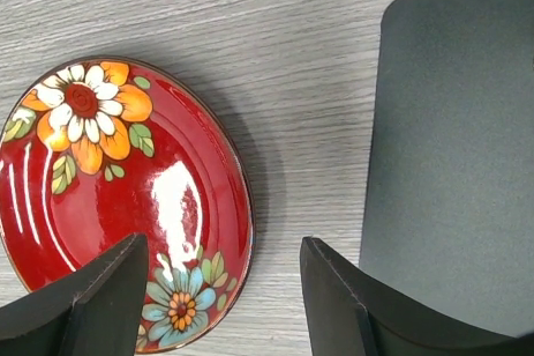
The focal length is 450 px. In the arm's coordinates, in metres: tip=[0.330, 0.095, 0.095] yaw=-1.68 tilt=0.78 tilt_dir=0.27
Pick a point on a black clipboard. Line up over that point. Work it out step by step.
Black clipboard: pixel (480, 214)
Going straight down, the gripper lands at: (281, 203)
Gap right in the image: about 0.088 m
Gap up in the image: about 0.001 m
Image right, in the arm's axes = (cos(yaw), sin(yaw)) = (cos(-1.68), sin(-1.68)) = (-0.109, -0.994)
Image up, in the arm's axes = (-sin(yaw), cos(yaw)) = (0.994, -0.109)
Move = gap right * image right + gap up * image up = 0.088 * (-0.109, -0.994) + 0.001 * (0.994, -0.109) = (-0.009, -0.088) m
Target = tip + move = (0.330, 0.095) + (-0.009, -0.088) = (0.321, 0.007) m
Distance to move = sqrt((-0.009)^2 + (-0.088)^2) = 0.088 m
Lined up to begin with (within 0.02 m)? 0.088 >= 0.02, so no
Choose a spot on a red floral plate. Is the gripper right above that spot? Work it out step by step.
Red floral plate: pixel (111, 153)
Going straight down, the gripper lands at: (281, 203)
Gap right in the image: about -0.089 m
Gap up in the image: about 0.022 m
Image right, in the arm's axes = (cos(yaw), sin(yaw)) = (cos(-1.68), sin(-1.68)) = (-0.109, -0.994)
Image up, in the arm's axes = (-sin(yaw), cos(yaw)) = (0.994, -0.109)
Move = gap right * image right + gap up * image up = -0.089 * (-0.109, -0.994) + 0.022 * (0.994, -0.109) = (0.032, 0.086) m
Target = tip + move = (0.330, 0.095) + (0.032, 0.086) = (0.362, 0.181) m
Distance to move = sqrt(0.032^2 + 0.086^2) = 0.092 m
Lined up (within 0.02 m)? 0.092 >= 0.02, so no
